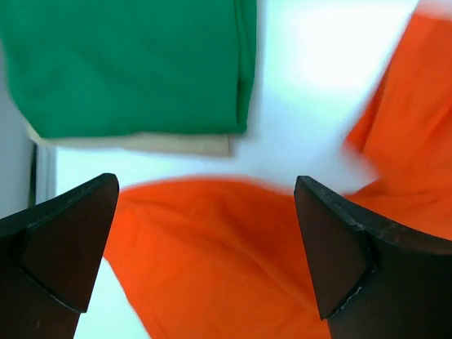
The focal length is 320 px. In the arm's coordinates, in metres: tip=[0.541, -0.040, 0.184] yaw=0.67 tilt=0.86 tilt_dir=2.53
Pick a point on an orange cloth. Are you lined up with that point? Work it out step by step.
Orange cloth: at (230, 265)
Where the gripper would land if lowered straight down: (266, 152)
Error right in the image ≈ -0.035 m
Error up in the image ≈ -0.119 m
Image right, in the arm's axes = (cos(yaw), sin(yaw)) = (cos(0.67), sin(0.67)) = (0.784, 0.621)
Image up, in the arm's axes = (-sin(yaw), cos(yaw)) = (-0.621, 0.784)
Move = error right × image right + error up × image up = -0.035 × (0.784, 0.621) + (-0.119) × (-0.621, 0.784) = (0.046, -0.115) m
New position = tip + move = (0.541, -0.040) + (0.046, -0.115) = (0.587, -0.155) m
Distance to move = √(0.046² + (-0.115)²) = 0.124 m
Lined up (within 0.02 m)? 0.124 ≥ 0.02, so no
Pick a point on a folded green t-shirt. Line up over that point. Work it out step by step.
Folded green t-shirt: at (124, 37)
Where the gripper would land if lowered straight down: (266, 152)
Error right in the image ≈ -0.109 m
Error up in the image ≈ 0.099 m
Image right, in the arm's axes = (cos(yaw), sin(yaw)) = (cos(0.67), sin(0.67)) = (0.784, 0.621)
Image up, in the arm's axes = (-sin(yaw), cos(yaw)) = (-0.621, 0.784)
Move = error right × image right + error up × image up = -0.109 × (0.784, 0.621) + 0.099 × (-0.621, 0.784) = (-0.147, 0.010) m
New position = tip + move = (0.541, -0.040) + (-0.147, 0.010) = (0.394, -0.030) m
Distance to move = √((-0.147)² + 0.010²) = 0.147 m
Lined up already (within 0.02 m)? 0.147 ≥ 0.02, so no
